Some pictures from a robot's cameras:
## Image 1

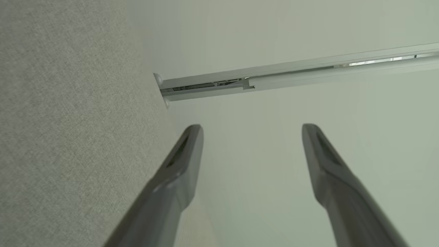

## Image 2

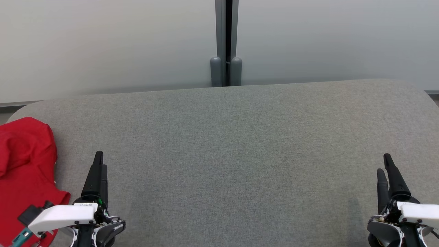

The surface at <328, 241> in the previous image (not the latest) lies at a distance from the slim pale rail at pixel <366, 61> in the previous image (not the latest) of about 86.2cm.
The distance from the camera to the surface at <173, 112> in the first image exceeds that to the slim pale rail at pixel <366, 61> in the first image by 14.8cm.
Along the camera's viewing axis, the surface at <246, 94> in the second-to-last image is 75.7cm out.
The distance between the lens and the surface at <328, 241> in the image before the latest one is 112.0cm.
